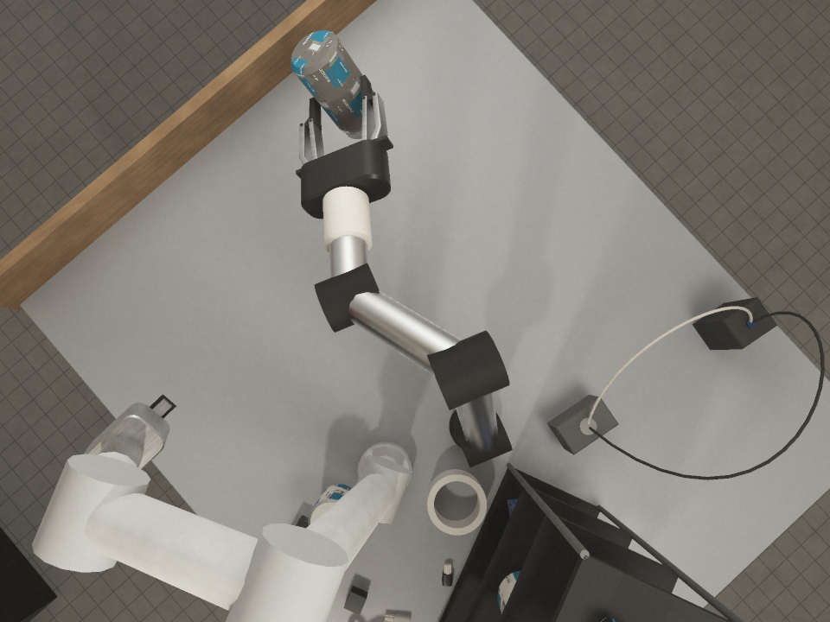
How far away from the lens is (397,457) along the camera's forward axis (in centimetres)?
103.3

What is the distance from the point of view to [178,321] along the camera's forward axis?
1.09m

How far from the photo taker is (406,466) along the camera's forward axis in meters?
1.03

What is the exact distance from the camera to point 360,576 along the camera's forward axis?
3.455ft

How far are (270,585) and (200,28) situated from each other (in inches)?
74.74

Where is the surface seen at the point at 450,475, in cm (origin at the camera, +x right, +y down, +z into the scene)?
(5.9, 27.1, 101.8)

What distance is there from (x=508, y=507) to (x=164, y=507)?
669mm

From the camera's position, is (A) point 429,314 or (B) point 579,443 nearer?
(B) point 579,443

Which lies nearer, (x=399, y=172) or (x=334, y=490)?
(x=334, y=490)

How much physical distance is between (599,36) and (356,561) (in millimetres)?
1660

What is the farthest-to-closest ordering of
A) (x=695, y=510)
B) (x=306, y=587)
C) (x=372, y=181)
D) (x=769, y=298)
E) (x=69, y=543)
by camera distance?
(x=769, y=298) > (x=695, y=510) > (x=372, y=181) > (x=69, y=543) > (x=306, y=587)

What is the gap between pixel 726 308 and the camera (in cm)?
92.0

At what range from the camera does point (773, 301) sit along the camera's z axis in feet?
6.02

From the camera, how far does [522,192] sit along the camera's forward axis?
1.10 meters

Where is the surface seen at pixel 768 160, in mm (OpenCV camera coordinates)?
(1065, -455, 1868)

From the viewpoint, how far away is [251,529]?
105.9 cm

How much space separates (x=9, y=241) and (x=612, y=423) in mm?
1799

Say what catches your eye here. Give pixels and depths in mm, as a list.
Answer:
- plug [396, 618]: 1037 mm
- block [355, 599]: 1022 mm
